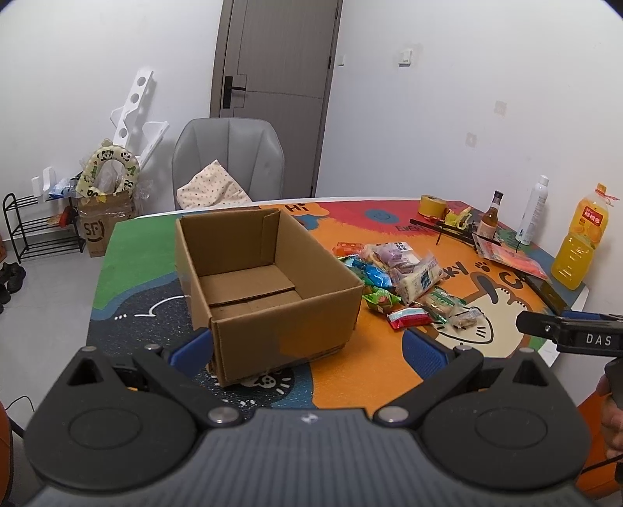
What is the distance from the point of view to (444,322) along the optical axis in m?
0.376

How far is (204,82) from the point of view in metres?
1.584

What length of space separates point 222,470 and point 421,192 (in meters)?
1.449

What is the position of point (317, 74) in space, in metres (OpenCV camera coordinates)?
(0.062, -1.391, 1.843)

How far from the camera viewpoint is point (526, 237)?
0.743 meters

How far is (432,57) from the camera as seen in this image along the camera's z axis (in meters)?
1.046

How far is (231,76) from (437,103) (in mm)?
1345

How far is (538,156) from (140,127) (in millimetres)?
2122

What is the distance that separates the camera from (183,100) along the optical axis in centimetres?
159.1

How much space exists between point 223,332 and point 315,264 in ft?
0.550

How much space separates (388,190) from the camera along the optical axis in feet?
5.071

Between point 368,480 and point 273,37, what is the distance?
2.224 metres

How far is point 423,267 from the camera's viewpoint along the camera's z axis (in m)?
0.445

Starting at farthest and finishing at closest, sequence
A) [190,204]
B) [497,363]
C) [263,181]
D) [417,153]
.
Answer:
1. [417,153]
2. [263,181]
3. [190,204]
4. [497,363]

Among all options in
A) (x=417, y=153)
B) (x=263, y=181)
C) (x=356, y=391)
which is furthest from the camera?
(x=417, y=153)

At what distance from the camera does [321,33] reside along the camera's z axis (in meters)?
1.663

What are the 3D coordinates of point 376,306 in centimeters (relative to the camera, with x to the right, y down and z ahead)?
(9.3, 6.2, 38.6)

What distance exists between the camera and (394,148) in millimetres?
1443

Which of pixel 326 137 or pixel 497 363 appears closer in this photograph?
pixel 497 363

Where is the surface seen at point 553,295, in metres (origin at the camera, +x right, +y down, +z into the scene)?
(0.557, 0.078, 0.482)

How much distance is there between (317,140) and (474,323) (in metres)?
2.050

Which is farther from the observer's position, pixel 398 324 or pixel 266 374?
pixel 398 324

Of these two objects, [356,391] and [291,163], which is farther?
[291,163]
